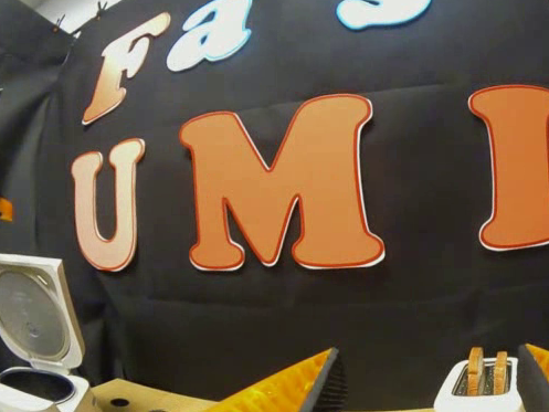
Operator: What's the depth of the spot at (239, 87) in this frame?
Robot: 0.616 m
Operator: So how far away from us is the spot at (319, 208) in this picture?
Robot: 0.541 m
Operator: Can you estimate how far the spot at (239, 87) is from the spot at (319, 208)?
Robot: 0.291 m
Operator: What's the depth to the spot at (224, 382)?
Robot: 0.615 m
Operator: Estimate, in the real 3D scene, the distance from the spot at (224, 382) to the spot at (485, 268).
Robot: 0.538 m
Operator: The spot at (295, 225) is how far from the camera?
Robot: 0.556 m
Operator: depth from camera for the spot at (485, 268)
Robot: 0.454 m
